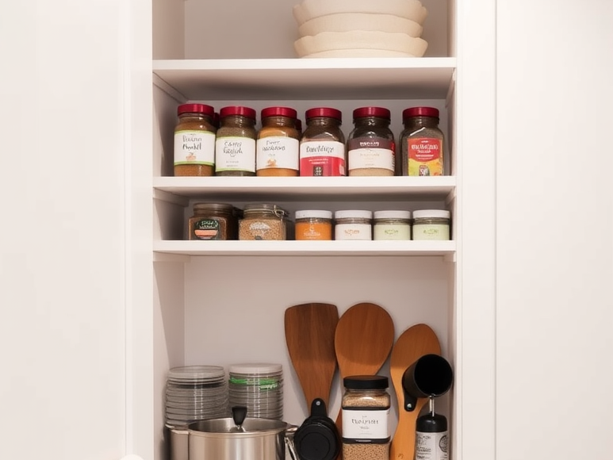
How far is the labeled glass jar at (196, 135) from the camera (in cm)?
208.2
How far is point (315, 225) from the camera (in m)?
2.117
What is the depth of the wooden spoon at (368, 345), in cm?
235.2
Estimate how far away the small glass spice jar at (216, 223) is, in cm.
213.5
